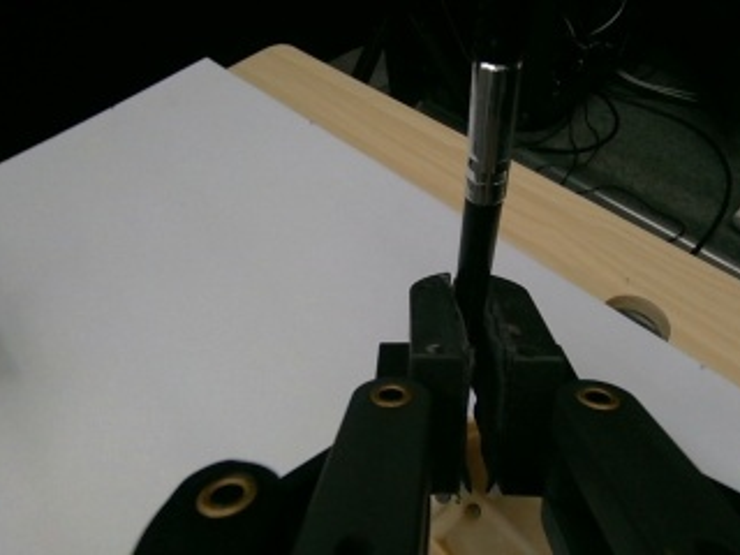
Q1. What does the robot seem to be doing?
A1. It seems to be holding a thin black and silver pen-like object upright over a white surface, perhaps to write or draw.

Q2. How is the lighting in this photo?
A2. The photo is dim, with the background falling off into near black.

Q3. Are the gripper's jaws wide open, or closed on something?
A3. They are nearly closed, pinching a thin object between them.

Q4. Would pixel 412,412 be farther from the viewpoint than pixel 160,153?
A4. no

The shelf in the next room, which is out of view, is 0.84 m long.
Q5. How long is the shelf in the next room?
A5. 0.84 m

